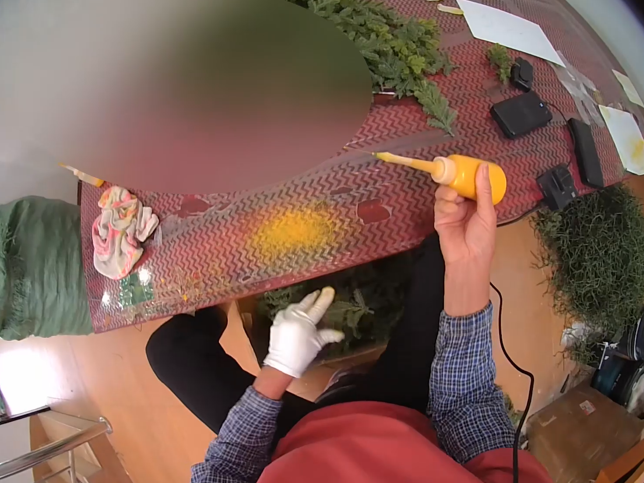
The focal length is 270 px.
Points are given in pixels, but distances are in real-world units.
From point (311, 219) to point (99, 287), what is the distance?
601 millimetres

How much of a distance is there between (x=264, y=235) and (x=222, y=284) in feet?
0.39

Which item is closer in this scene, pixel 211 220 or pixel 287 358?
pixel 287 358

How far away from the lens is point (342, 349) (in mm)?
605

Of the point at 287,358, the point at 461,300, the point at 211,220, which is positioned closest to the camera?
the point at 461,300

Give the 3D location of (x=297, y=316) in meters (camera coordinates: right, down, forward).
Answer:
(-0.037, 0.114, 0.398)

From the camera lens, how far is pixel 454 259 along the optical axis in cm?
27.5

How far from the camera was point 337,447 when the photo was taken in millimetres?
260

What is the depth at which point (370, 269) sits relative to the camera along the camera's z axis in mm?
594

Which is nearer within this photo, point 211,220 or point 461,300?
point 461,300

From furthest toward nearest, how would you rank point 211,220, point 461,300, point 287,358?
point 211,220 > point 287,358 > point 461,300

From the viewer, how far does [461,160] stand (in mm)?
266

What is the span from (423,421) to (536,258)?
718 mm

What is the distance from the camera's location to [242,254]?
462mm

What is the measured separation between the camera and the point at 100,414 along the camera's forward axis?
0.95 meters

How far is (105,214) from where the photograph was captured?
453 millimetres

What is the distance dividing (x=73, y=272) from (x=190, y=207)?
0.70 metres

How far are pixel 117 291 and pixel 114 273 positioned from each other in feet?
0.16

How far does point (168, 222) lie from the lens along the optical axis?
1.637 feet

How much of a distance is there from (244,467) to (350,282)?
0.44m

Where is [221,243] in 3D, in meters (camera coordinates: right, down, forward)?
(-0.184, 0.002, 0.472)

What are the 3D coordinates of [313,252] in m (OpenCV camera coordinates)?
(-0.014, 0.018, 0.443)
